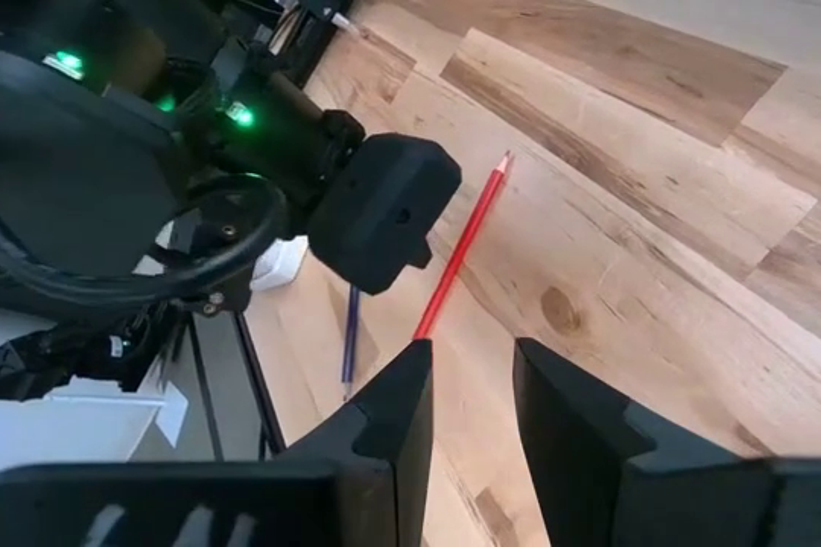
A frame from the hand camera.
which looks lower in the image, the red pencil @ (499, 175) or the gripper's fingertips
The gripper's fingertips
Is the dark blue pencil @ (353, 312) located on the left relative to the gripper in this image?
Yep
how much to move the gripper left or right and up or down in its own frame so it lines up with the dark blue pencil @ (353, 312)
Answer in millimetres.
74 mm left / 112 mm down
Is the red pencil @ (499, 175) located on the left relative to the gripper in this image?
Nope
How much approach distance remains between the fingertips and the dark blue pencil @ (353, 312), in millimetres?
266 mm
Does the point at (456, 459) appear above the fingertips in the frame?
Nope
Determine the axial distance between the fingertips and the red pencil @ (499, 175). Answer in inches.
9 in
